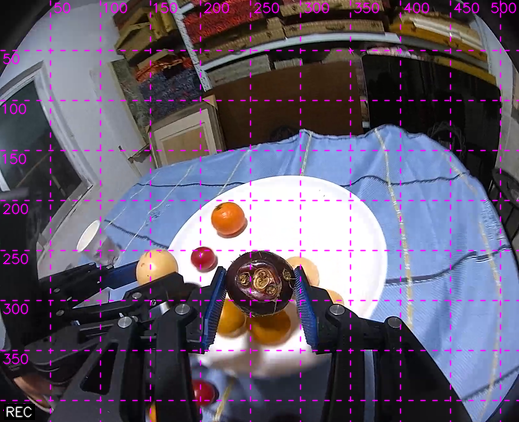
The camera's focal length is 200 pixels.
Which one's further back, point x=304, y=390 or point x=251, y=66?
Point x=251, y=66 is further away.
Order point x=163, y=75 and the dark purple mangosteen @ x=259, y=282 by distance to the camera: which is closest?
The dark purple mangosteen @ x=259, y=282 is the nearer one.
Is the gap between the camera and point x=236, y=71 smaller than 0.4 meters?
no
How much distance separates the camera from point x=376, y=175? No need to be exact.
Depth: 0.27 meters.
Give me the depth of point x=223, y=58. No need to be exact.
Approximately 0.85 meters.
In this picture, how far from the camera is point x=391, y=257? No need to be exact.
That's 0.19 meters.
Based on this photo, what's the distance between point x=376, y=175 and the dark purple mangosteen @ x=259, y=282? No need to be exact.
Close to 0.27 meters.
